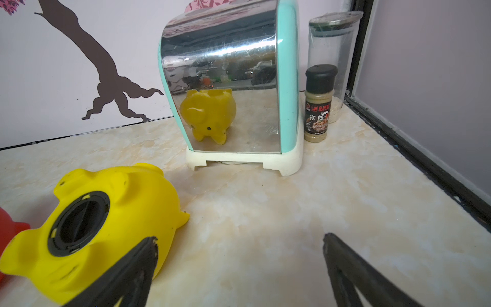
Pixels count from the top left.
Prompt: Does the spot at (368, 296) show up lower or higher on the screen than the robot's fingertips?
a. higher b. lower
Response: b

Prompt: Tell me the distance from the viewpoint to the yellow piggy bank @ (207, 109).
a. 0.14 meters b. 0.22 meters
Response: b

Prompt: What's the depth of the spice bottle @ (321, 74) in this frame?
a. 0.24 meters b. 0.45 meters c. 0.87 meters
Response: a

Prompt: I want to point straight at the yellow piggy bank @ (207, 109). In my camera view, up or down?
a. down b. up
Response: b

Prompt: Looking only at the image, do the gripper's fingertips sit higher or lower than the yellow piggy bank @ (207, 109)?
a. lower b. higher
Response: a

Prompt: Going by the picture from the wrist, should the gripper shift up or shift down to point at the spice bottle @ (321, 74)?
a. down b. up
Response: b

